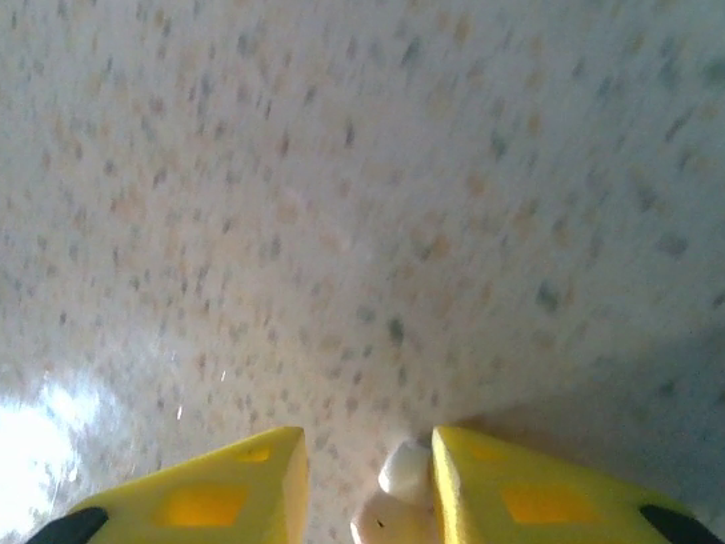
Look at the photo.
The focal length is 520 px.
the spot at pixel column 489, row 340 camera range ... 8.4 cm
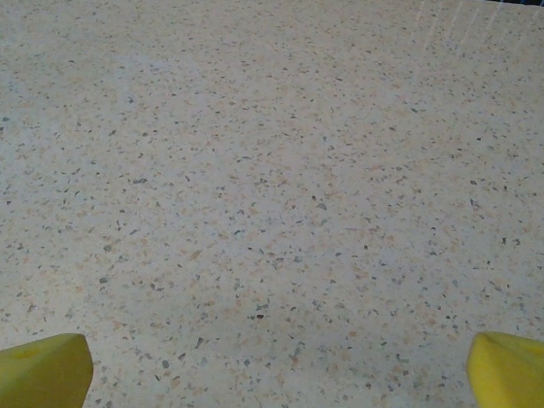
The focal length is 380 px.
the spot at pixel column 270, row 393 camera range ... 14.5 cm
